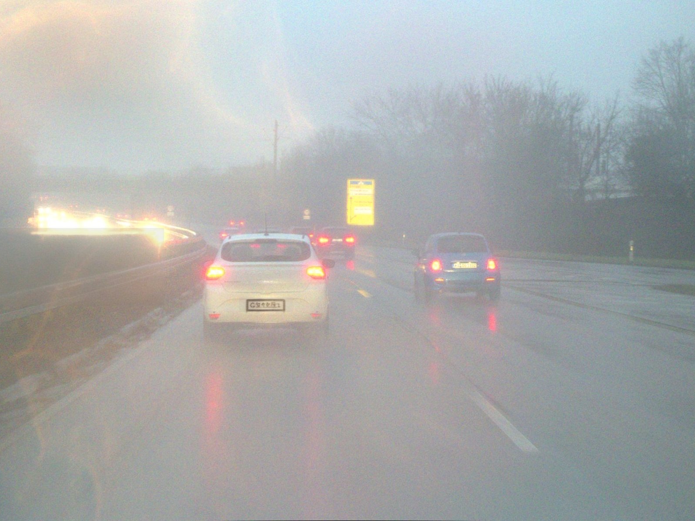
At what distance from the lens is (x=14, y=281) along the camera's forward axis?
59.6 feet

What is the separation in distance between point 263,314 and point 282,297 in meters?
0.36

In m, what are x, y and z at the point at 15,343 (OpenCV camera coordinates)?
(-4.03, 1.00, 18.02)

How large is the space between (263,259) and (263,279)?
0.26 m

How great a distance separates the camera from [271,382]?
1905 cm

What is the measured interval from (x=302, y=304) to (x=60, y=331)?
3509 millimetres

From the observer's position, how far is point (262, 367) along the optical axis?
19.0m

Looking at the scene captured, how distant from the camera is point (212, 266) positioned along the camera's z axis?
1902 cm

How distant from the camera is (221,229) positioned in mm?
18985

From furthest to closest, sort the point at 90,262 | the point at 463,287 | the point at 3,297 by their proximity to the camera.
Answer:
the point at 463,287 → the point at 90,262 → the point at 3,297

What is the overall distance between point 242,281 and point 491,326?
12495 millimetres

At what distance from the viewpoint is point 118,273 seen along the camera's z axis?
28.7 meters

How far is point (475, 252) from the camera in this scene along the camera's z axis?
101ft

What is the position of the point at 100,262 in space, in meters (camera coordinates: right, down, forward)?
(-4.31, 0.04, 26.00)

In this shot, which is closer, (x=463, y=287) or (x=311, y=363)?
(x=311, y=363)

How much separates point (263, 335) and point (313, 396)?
1.01 meters

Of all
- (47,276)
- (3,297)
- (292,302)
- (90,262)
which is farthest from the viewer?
(90,262)

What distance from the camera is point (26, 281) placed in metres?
19.2

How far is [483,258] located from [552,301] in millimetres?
1681

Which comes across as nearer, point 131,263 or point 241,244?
point 241,244

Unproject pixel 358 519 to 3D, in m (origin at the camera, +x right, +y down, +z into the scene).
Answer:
(0.06, 1.38, 8.00)

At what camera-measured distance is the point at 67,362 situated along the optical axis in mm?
16439

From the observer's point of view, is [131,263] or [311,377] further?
[131,263]
